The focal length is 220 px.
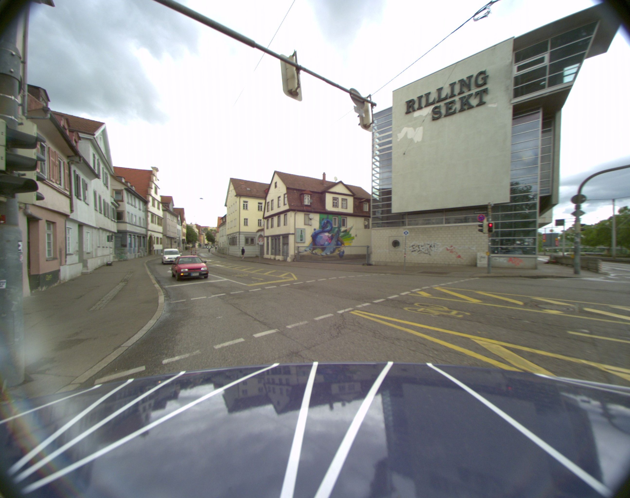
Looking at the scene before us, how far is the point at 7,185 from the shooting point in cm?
259

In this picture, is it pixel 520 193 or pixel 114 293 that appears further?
pixel 520 193

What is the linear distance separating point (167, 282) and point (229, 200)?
37342 mm

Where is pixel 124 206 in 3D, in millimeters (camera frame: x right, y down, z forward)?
(-24836, -5847, 28632)

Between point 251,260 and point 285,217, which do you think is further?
point 251,260

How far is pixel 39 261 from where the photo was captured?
9291mm

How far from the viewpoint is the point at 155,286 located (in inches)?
430

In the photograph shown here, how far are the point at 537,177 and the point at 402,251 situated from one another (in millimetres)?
10149

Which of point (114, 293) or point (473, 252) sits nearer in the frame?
point (114, 293)

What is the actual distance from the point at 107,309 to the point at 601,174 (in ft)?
78.4

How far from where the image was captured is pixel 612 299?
6708 mm

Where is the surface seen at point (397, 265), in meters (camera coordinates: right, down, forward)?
(7.58, 1.28, 20.71)

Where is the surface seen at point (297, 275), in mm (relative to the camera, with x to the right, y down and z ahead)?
(-1178, 1557, 14171)

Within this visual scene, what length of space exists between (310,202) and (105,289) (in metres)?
22.0

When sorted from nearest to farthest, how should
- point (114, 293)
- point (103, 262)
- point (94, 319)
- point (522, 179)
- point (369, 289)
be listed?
point (94, 319)
point (369, 289)
point (114, 293)
point (522, 179)
point (103, 262)

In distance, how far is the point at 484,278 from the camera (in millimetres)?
11797

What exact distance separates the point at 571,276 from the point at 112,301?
22.8 meters

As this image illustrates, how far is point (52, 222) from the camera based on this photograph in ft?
34.7

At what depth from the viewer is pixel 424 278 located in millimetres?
13162

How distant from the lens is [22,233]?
798 cm

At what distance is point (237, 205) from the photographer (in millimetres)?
39811

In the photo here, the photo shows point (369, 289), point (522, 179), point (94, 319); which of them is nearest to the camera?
point (94, 319)

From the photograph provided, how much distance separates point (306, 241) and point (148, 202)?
96.1 feet
